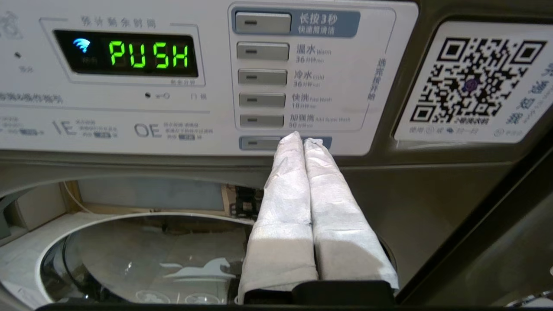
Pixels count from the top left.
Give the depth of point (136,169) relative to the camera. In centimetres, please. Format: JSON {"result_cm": 22.0}
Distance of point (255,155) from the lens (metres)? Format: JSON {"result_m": 0.215}
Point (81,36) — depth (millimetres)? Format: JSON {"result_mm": 153}
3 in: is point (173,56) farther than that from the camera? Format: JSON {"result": true}
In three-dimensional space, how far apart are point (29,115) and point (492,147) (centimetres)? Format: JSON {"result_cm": 33.8}
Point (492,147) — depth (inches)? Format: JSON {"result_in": 8.9}
